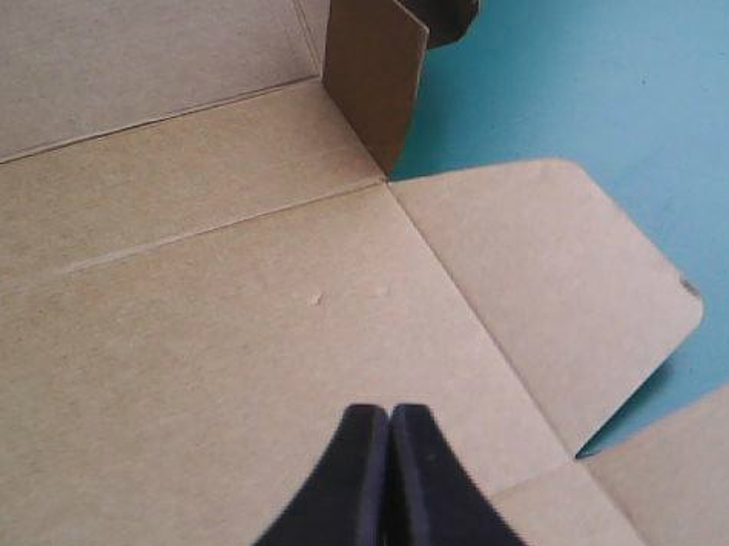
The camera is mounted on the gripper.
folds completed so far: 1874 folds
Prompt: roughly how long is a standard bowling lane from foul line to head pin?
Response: It's about 18.3 metres, or 60 feet.

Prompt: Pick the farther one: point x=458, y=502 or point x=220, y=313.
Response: Point x=220, y=313.

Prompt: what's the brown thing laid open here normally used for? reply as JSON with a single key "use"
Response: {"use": "packing and shipping items"}

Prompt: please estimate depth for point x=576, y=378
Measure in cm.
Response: About 34.0cm.

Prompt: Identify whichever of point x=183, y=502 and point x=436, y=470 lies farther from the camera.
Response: Point x=183, y=502.

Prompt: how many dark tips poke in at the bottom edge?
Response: Two, side by side

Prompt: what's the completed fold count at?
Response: The count is at 1874 completed folds.

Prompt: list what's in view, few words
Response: Unfolded cardboard box, black gripper fingers, teal surface

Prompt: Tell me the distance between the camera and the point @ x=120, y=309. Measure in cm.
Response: About 36.0cm.

